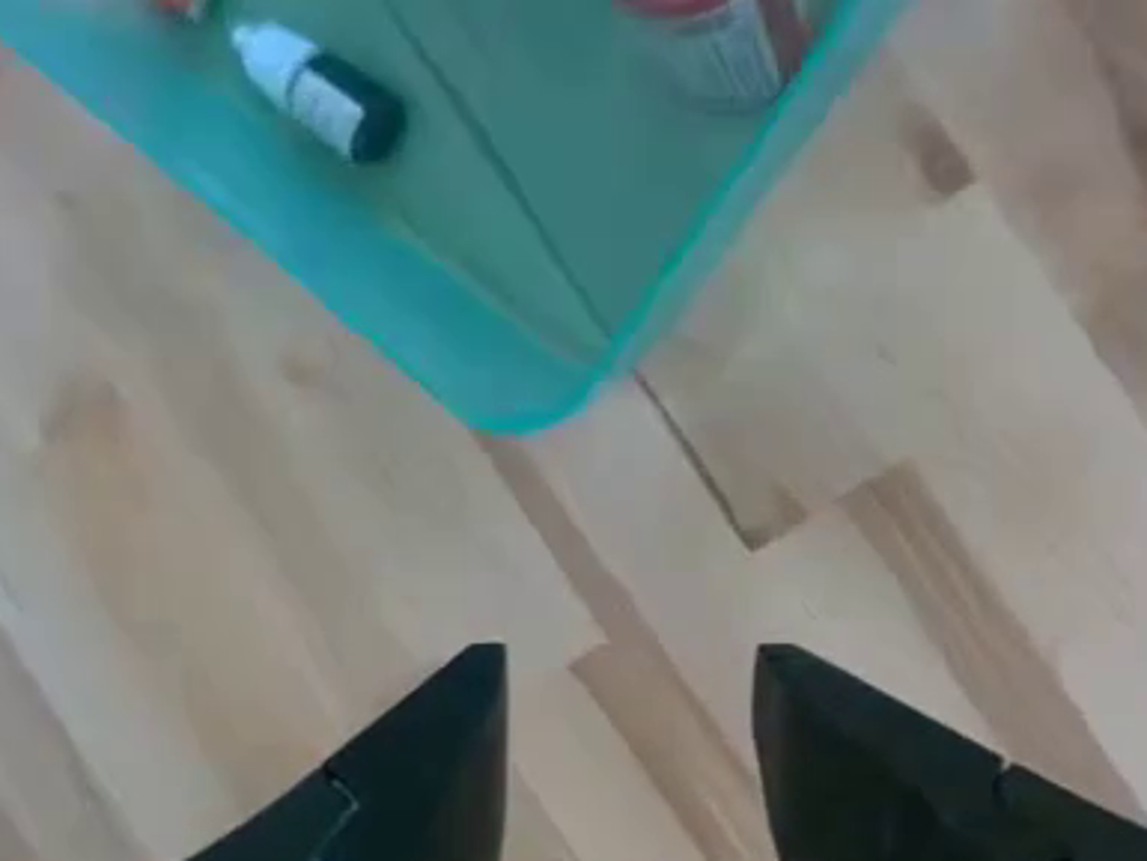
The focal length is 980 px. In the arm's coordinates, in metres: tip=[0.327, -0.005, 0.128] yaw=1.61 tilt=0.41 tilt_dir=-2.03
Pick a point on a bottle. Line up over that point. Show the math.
Bottle: pixel (320, 90)
Going straight down, the gripper lands at: (804, 522)
Offset right in the image ~ -0.115 m
Offset up in the image ~ 0.103 m
Image right, in the arm's axes = (cos(yaw), sin(yaw)) = (cos(1.61), sin(1.61)) = (-0.039, 0.999)
Image up, in the arm's axes = (-sin(yaw), cos(yaw)) = (-0.999, -0.039)
Move = offset right * image right + offset up * image up = -0.115 * (-0.039, 0.999) + 0.103 * (-0.999, -0.039) = (-0.098, -0.119) m
New position = tip + move = (0.327, -0.005) + (-0.098, -0.119) = (0.229, -0.124) m
Length of the move = sqrt((-0.098)**2 + (-0.119)**2) = 0.154 m
Lined up before the move (within 0.02 m)? 0.154 >= 0.02, so no
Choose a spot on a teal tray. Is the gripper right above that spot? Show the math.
Teal tray: pixel (507, 251)
Going straight down, the gripper lands at: (804, 522)
Offset right in the image ~ -0.075 m
Offset up in the image ~ 0.065 m
Image right, in the arm's axes = (cos(yaw), sin(yaw)) = (cos(1.61), sin(1.61)) = (-0.039, 0.999)
Image up, in the arm's axes = (-sin(yaw), cos(yaw)) = (-0.999, -0.039)
Move = offset right * image right + offset up * image up = -0.075 * (-0.039, 0.999) + 0.065 * (-0.999, -0.039) = (-0.062, -0.077) m
New position = tip + move = (0.327, -0.005) + (-0.062, -0.077) = (0.265, -0.082) m
Length of the move = sqrt((-0.062)**2 + (-0.077)**2) = 0.099 m
Lined up (within 0.02 m)? 0.099 >= 0.02, so no
